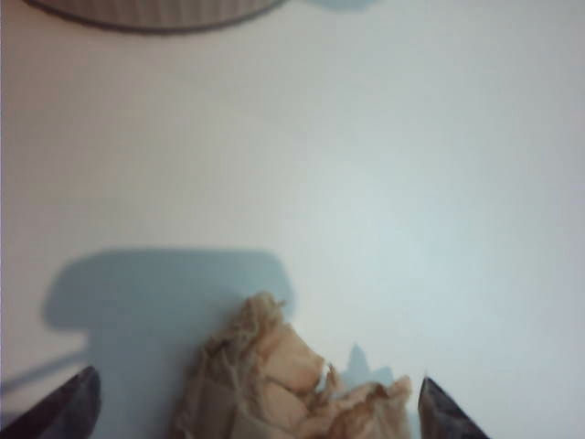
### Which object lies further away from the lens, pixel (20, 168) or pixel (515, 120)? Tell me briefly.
Pixel (515, 120).

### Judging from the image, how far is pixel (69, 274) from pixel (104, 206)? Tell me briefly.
Roughly 2.8 centimetres in a straight line.

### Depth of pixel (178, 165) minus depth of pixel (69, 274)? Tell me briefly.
2.3 centimetres farther.

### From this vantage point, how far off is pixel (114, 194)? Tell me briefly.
Maybe 16.2 centimetres.

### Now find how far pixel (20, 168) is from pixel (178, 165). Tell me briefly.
My estimate is 5.8 centimetres.

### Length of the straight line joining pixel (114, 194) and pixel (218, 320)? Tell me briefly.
Close to 6.4 centimetres.

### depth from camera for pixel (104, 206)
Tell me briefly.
It's roughly 16.0 centimetres from the lens.

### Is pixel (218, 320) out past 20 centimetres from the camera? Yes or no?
No.

